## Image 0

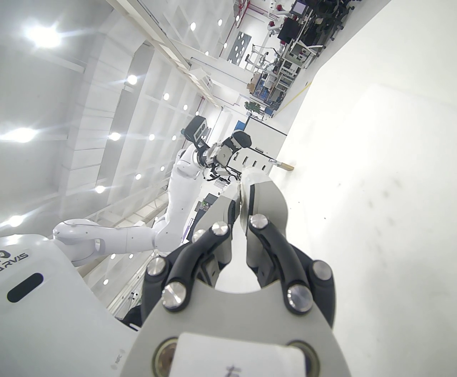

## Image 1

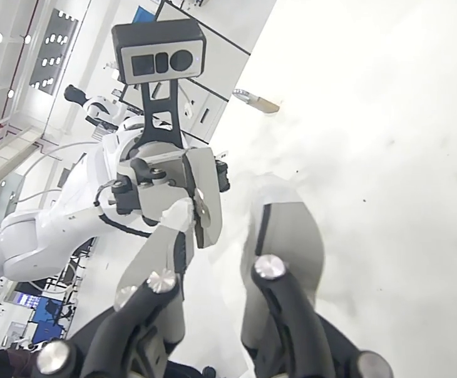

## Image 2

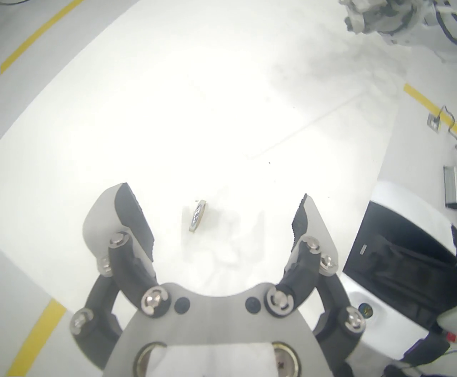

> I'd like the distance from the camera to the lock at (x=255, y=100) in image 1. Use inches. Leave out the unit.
17.0
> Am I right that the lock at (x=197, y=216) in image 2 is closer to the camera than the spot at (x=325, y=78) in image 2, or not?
Yes
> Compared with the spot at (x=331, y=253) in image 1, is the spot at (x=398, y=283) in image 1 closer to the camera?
Yes
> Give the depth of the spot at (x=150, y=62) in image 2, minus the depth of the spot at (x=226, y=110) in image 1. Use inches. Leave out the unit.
-12.9
